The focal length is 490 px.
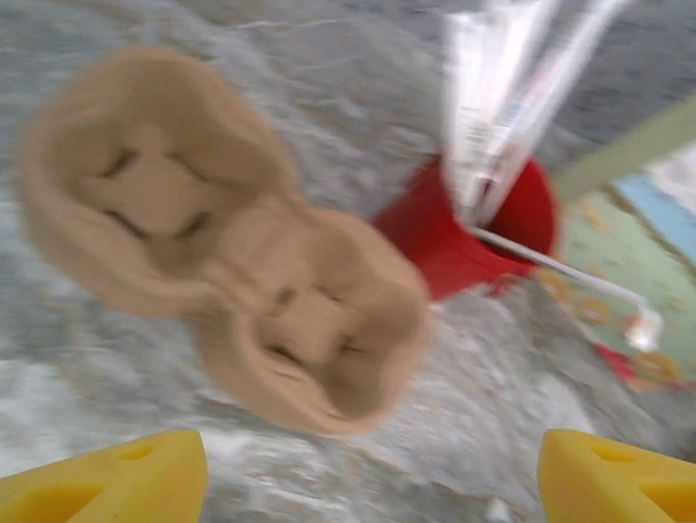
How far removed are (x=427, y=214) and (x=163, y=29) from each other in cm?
25.0

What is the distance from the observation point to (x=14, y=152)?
0.310 meters

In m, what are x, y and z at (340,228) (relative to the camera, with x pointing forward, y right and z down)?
(0.268, -0.004, -0.018)

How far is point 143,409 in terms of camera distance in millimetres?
297

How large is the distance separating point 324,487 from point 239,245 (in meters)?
0.188

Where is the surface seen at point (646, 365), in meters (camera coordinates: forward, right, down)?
(0.444, 0.281, 0.098)

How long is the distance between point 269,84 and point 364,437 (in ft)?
0.946

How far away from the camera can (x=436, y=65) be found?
498 mm

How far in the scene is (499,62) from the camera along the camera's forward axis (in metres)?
0.262

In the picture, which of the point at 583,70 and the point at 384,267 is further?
the point at 583,70

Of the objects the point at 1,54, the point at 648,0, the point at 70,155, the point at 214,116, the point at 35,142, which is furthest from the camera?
the point at 648,0

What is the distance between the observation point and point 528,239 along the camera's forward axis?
1.143 feet

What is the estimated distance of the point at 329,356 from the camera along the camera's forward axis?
287 mm

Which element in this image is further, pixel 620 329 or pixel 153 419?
pixel 620 329

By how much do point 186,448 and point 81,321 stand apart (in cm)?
25.0

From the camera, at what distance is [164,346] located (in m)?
0.312

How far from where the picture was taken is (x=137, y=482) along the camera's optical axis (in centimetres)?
7.0

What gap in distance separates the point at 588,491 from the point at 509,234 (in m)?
0.310

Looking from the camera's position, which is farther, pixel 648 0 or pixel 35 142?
pixel 648 0

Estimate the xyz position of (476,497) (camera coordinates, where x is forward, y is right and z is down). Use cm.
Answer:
(37.1, 10.0, 18.4)

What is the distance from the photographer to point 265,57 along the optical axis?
41.1 centimetres

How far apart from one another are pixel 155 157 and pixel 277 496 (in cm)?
22.0

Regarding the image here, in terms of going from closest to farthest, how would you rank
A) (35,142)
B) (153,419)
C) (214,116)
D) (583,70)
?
(35,142) → (214,116) → (153,419) → (583,70)
